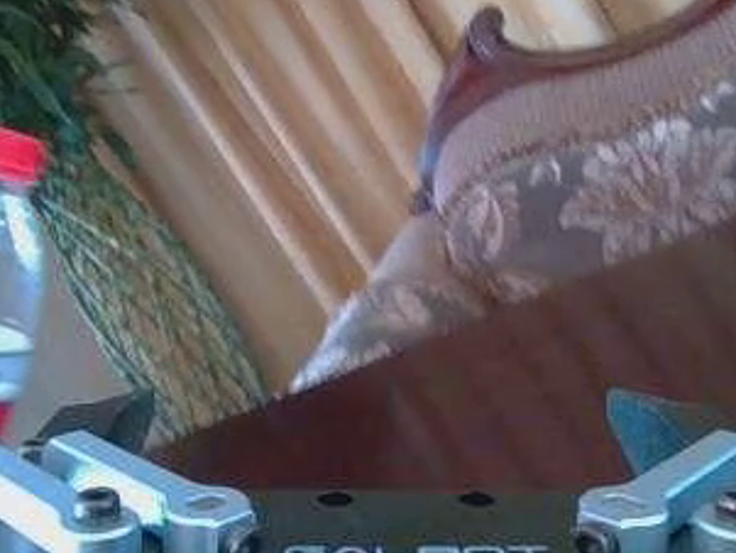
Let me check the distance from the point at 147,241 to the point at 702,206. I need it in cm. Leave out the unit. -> 126
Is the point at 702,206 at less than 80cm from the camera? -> No
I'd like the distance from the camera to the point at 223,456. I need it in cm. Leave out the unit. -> 78
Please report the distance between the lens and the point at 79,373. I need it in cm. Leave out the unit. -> 303
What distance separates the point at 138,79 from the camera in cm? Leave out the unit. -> 274
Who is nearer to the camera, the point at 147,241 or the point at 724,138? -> point at 724,138
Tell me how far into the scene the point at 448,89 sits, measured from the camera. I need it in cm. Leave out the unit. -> 189
